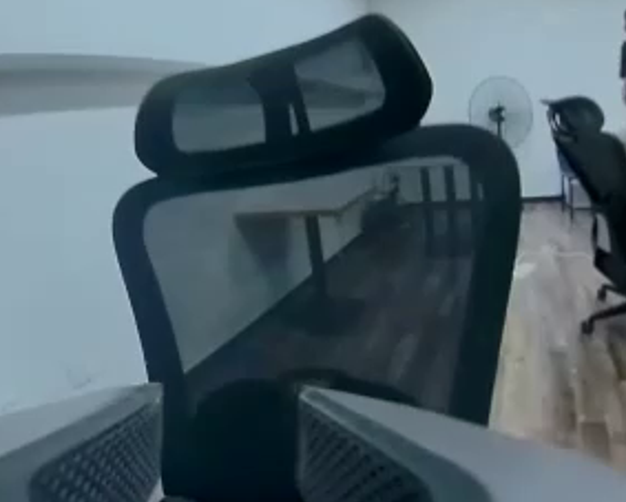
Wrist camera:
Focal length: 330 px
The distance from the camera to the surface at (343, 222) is 14.9 inches.
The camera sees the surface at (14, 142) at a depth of 29.1 inches.
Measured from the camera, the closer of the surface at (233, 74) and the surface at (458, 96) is the surface at (233, 74).
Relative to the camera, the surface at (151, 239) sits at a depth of 16.6 inches.
